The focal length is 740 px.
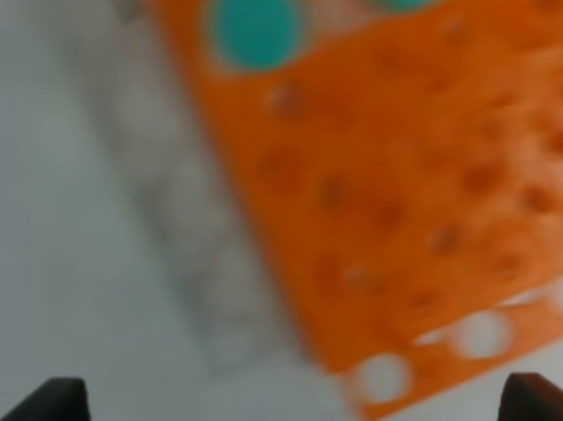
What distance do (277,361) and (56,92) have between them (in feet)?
0.424

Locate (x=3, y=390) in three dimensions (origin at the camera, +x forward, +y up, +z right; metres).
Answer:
(0.272, -0.066, -0.102)

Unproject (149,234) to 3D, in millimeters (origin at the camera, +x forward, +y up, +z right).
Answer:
(275, -9, -49)

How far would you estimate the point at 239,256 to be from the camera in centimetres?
28.2

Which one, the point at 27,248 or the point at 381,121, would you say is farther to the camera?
the point at 27,248

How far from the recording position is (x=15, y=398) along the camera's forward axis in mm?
273

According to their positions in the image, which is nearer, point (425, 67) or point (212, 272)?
point (425, 67)

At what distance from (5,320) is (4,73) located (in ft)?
0.287

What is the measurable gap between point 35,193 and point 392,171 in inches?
4.94

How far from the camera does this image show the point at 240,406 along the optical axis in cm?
29.0

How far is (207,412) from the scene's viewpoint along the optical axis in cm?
28.8

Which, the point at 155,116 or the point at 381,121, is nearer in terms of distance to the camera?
the point at 381,121

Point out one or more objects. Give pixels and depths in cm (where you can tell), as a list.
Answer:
- teal cap (256, 21)
- rack (428, 170): 24.6 cm

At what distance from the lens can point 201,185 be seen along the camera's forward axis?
27.7 centimetres

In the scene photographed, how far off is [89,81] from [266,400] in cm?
13.7

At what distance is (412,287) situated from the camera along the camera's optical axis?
25.0 centimetres

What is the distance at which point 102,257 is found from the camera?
273 mm

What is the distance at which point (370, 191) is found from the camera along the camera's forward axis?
244 mm
